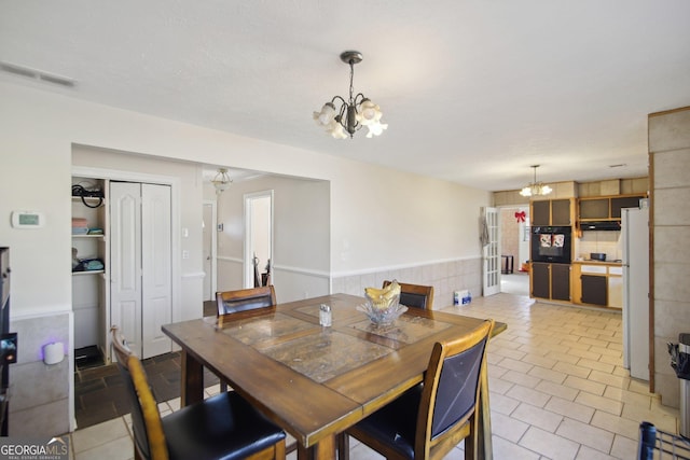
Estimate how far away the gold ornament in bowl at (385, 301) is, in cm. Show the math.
Opposite edges: (358, 308), (400, 295)
Real size ≈ 27.3 cm
Size in pixels = sqrt((400 - 358)^2 + (308 - 295)^2) = 44 px
Focal length ≈ 330 px
Distance from the camera = focal length * real size / size in pixels = 330 * 27.3 / 44 = 204.8 cm
